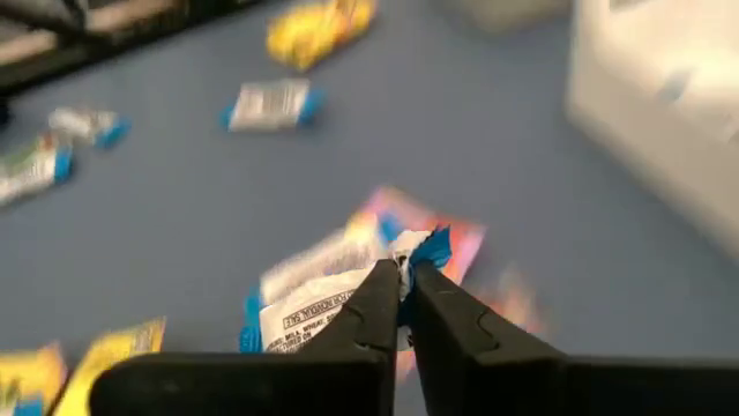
Question: The spot at pixel (507, 326) from the blue-and-white bar wrapper near (318, 299), distance?
(A) 9.4 inches
(B) 3.0 inches
(C) 5.3 inches
Answer: (C) 5.3 inches

Question: does the camera sit more than 4.8 inches from the blue-and-white bar wrapper near (318, 299)
(A) Yes
(B) No
Answer: (A) Yes

Question: Estimate depth: the spot at pixel (150, 348).
(A) 3.4 inches
(B) 7.4 inches
(C) 1.6 inches
(D) 0.7 inches
Answer: (B) 7.4 inches

Question: what is distance between the spot at pixel (134, 179) and the spot at pixel (331, 53)
(A) 3.9 inches
(B) 1.9 inches
(C) 8.2 inches
Answer: (C) 8.2 inches

Question: Estimate the camera's range to the spot at pixel (254, 58).
(A) 8.7 inches
(B) 5.0 inches
(C) 15.2 inches
Answer: (C) 15.2 inches

Question: closest to cam between the spot at pixel (256, 191) and the spot at pixel (331, 53)?
(A) the spot at pixel (331, 53)
(B) the spot at pixel (256, 191)
Answer: (B) the spot at pixel (256, 191)

